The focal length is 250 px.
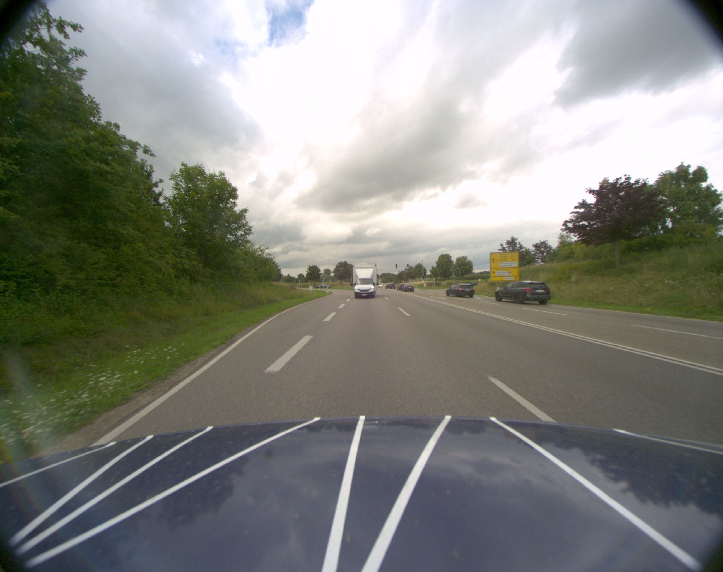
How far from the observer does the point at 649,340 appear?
7098 millimetres

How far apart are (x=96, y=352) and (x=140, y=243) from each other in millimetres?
7013

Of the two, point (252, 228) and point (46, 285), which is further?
point (252, 228)

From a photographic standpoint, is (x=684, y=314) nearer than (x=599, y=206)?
Yes

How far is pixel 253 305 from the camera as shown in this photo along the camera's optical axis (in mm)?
19473

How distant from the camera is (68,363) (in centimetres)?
591

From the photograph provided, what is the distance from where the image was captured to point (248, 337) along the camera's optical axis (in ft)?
27.4

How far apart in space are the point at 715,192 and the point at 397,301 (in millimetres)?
31574

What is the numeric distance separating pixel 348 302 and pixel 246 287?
379 inches

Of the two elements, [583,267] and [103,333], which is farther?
[583,267]

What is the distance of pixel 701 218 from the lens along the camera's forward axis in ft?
77.4

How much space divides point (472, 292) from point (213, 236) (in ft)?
76.9

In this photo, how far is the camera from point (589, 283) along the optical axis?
72.7ft

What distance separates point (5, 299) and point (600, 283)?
3121cm

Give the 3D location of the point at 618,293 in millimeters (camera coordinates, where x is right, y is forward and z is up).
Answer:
(17775, 17681, -351)

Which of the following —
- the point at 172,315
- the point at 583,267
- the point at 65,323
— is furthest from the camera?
the point at 583,267

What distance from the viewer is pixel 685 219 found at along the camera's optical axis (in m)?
23.3

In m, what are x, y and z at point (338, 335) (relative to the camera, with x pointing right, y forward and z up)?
(-0.80, 8.16, -1.51)

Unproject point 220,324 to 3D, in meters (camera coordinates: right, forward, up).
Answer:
(-6.75, 12.03, -1.70)

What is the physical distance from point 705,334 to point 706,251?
15153 millimetres

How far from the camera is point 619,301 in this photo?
16.9m

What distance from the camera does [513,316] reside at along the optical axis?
1210 cm

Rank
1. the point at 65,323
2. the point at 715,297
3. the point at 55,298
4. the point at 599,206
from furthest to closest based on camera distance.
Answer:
1. the point at 599,206
2. the point at 715,297
3. the point at 55,298
4. the point at 65,323
